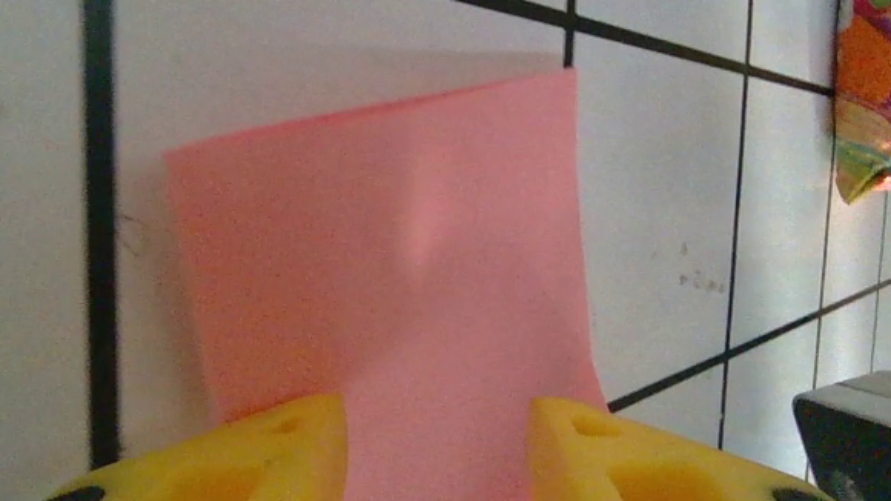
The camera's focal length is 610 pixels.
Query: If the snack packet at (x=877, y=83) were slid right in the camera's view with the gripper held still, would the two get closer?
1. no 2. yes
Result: 1
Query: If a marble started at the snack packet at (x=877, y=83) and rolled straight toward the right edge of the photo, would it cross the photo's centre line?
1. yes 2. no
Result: 2
